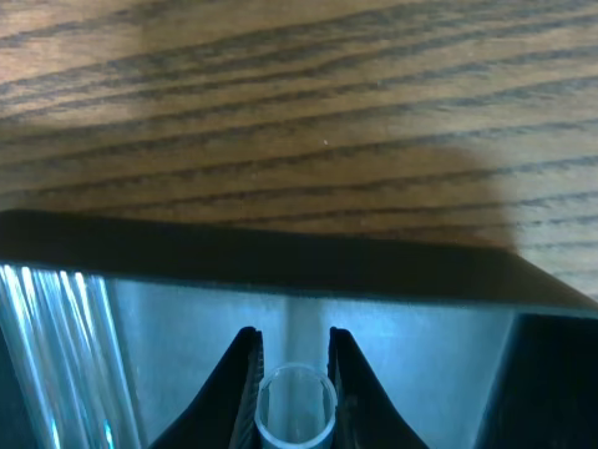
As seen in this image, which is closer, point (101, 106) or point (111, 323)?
point (101, 106)

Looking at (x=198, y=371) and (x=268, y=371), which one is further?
(x=198, y=371)

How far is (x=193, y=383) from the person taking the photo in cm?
14.2

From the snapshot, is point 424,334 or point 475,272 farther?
point 424,334

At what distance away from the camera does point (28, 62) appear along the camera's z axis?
11.0cm

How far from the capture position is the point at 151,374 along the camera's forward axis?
0.467 feet

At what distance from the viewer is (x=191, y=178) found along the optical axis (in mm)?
117

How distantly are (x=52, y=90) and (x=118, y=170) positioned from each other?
2.7 cm

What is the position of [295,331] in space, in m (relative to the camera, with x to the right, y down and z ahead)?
(-0.001, 0.034, 0.131)

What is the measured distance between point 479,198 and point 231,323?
0.276ft

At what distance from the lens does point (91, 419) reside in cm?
15.0

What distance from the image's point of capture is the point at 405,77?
0.10 metres

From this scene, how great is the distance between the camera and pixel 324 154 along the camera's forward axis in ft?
0.37

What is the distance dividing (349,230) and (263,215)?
0.03 meters

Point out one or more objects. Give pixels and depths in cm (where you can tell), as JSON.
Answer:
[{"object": "tray", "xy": [274, 255], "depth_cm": 9.7}, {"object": "clear test tube", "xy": [298, 408]}]

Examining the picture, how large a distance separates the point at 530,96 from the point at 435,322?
0.07 m

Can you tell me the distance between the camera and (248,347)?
0.08 metres

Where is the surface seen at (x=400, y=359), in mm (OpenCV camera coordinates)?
(33, 44, 132)
